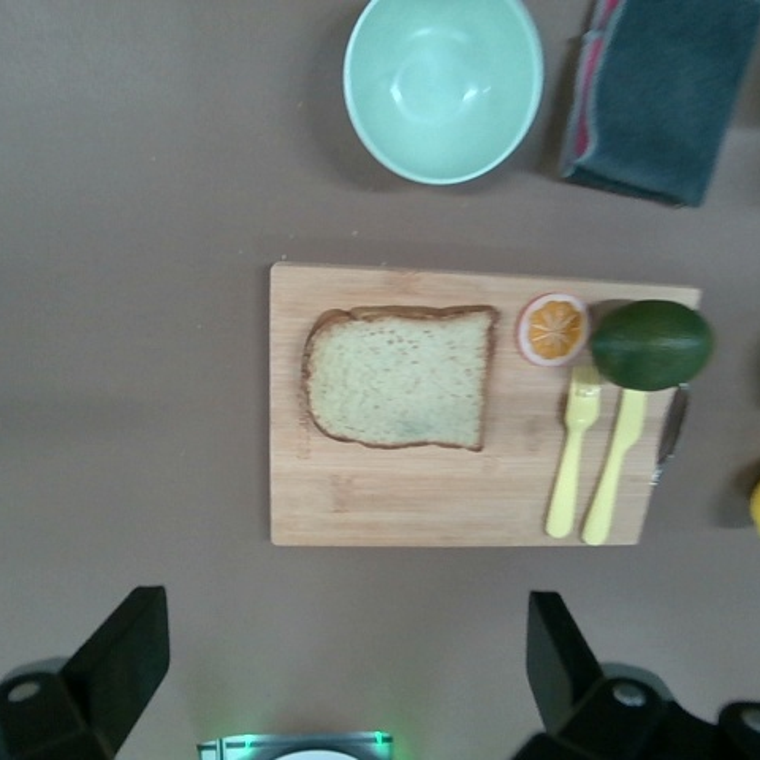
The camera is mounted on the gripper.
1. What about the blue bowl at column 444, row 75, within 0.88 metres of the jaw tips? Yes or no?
yes
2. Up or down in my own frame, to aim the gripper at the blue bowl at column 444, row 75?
up
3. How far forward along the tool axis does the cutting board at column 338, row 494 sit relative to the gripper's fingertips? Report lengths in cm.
34.1 centimetres
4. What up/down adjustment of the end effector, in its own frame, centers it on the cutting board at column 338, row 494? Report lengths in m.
down: 0.073 metres
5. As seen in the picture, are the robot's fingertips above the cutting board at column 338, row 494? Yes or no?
no
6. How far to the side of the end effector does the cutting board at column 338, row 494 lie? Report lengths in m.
left: 0.032 metres
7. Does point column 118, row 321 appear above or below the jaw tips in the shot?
above
